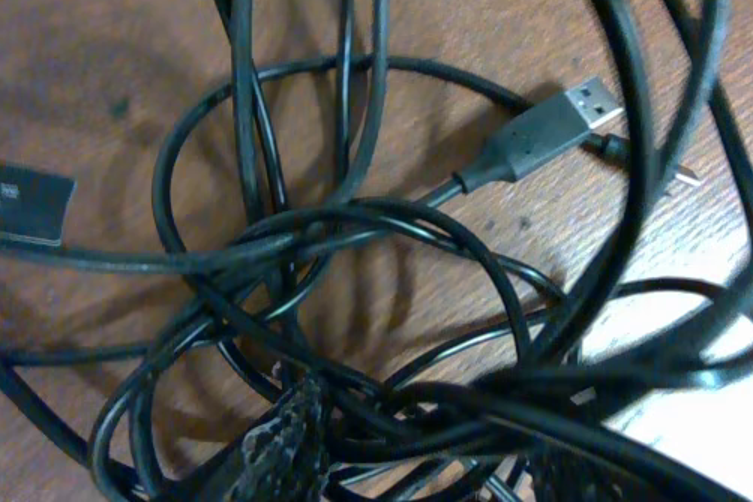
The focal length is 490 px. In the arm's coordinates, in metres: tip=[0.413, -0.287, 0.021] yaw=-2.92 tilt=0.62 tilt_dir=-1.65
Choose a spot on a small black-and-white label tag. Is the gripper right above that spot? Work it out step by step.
Small black-and-white label tag: at (12, 197)
Spot straight below the gripper: (412, 381)
Gap right in the image ~ -0.090 m
Gap up in the image ~ 0.043 m
Image right, in the arm's axes = (cos(yaw), sin(yaw)) = (cos(-2.92), sin(-2.92)) = (-0.976, -0.220)
Image up, in the arm's axes = (-sin(yaw), cos(yaw)) = (0.220, -0.976)
Move = gap right * image right + gap up * image up = -0.090 * (-0.976, -0.220) + 0.043 * (0.220, -0.976) = (0.097, -0.022) m
New position = tip + move = (0.413, -0.287) + (0.097, -0.022) = (0.510, -0.309) m
Length of the move = sqrt(0.097**2 + (-0.022)**2) = 0.099 m
Lined up (within 0.02 m)? 0.099 >= 0.02, so no
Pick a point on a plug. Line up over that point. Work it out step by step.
Plug: at (552, 126)
Spot straight below the gripper: (412, 381)
Gap right in the image ~ 0.037 m
Gap up in the image ~ 0.068 m
Image right, in the arm's axes = (cos(yaw), sin(yaw)) = (cos(-2.92), sin(-2.92)) = (-0.976, -0.220)
Image up, in the arm's axes = (-sin(yaw), cos(yaw)) = (0.220, -0.976)
Move = gap right * image right + gap up * image up = 0.037 * (-0.976, -0.220) + 0.068 * (0.220, -0.976) = (-0.021, -0.075) m
New position = tip + move = (0.413, -0.287) + (-0.021, -0.075) = (0.392, -0.362) m
Length of the move = sqrt((-0.021)**2 + (-0.075)**2) = 0.078 m
Already lined up (within 0.02 m)? 0.078 >= 0.02, so no
